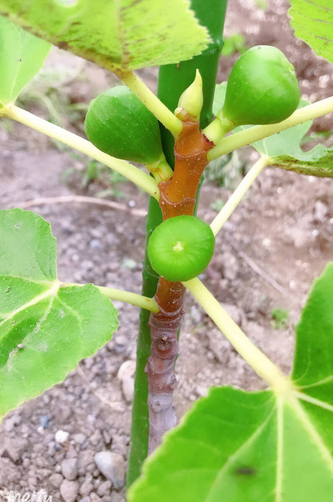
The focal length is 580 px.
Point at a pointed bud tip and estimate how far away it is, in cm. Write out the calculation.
Position in the image: (192, 97)
Edges: (190, 115), (197, 69)
Size in pixels = sqrt((197 - 190)^2 + (115 - 69)^2) = 47 px
Actual size ≈ 1.8 cm
Distance = focal length * actual size / size in pixels = 580 * 1.8 / 47 = 22.2 cm
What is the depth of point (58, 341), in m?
0.263
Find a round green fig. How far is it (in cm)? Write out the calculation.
Position in the image: (260, 88)
Edges: (236, 125), (280, 52)
Size in pixels = sqrt((280 - 236)^2 + (125 - 52)^2) = 85 px
Actual size ≈ 3.4 cm
Distance = focal length * actual size / size in pixels = 580 * 3.4 / 85 = 23.2 cm
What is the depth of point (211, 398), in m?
0.233
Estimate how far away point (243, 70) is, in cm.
22.9
